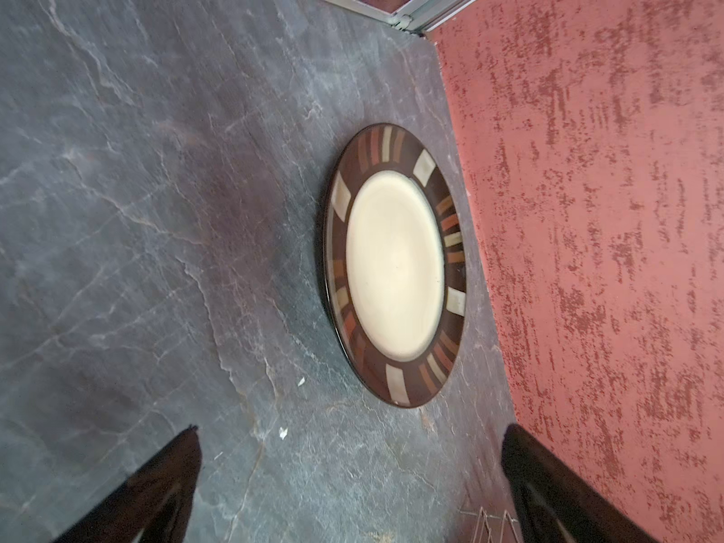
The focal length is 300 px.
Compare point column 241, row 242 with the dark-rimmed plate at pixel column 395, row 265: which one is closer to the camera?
Closer: point column 241, row 242
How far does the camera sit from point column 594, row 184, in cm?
It's about 39.6 cm away.
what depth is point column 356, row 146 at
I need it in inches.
Point column 356, row 146 sits about 8.6 in away.
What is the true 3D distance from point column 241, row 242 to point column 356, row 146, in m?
Best guess: 0.105 m.
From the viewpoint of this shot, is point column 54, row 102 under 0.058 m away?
No.
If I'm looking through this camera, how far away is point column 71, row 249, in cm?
11.6 cm or so.
